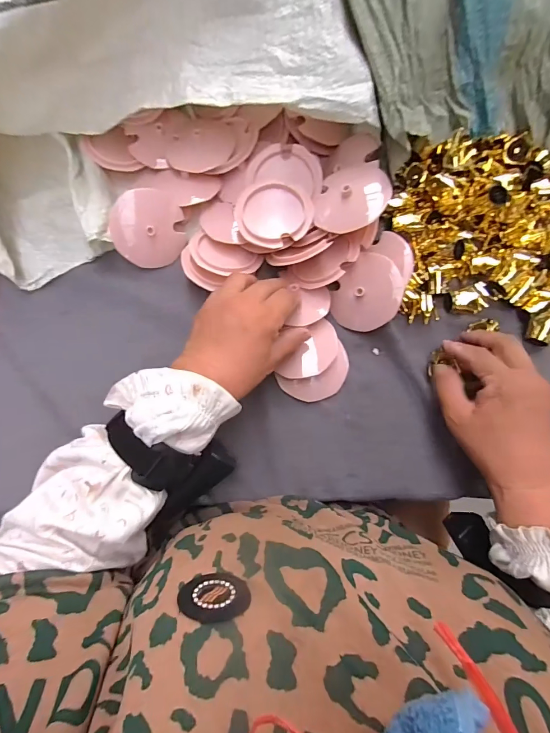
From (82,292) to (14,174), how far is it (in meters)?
0.177

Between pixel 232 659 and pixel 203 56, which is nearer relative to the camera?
pixel 232 659

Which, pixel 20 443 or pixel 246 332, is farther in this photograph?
pixel 20 443

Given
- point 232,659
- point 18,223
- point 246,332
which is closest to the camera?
point 232,659

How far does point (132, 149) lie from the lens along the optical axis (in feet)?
1.329

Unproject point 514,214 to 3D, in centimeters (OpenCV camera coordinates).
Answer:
(24.5, -15.5, 38.1)

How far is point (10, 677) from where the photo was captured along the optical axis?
0.177 meters

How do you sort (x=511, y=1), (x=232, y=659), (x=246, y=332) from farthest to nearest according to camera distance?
(x=511, y=1), (x=246, y=332), (x=232, y=659)

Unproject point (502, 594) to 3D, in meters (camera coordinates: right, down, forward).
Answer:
(0.155, 0.157, 0.247)

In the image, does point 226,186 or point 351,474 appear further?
point 226,186

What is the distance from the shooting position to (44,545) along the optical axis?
0.238 meters

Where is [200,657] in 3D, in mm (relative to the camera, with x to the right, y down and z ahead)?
(-36, 140, 169)

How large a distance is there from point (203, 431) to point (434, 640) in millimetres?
196

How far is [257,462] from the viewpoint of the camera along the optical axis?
1.201ft

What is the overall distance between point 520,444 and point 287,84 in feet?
1.220

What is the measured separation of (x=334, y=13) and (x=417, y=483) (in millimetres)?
440

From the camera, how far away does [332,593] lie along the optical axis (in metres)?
0.209

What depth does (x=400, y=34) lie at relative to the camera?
0.336 m

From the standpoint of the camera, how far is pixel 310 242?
14.47 inches

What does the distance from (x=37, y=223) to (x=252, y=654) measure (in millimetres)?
461

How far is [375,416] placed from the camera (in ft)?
1.206

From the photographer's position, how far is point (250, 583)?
0.675 ft

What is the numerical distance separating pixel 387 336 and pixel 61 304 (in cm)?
34.5
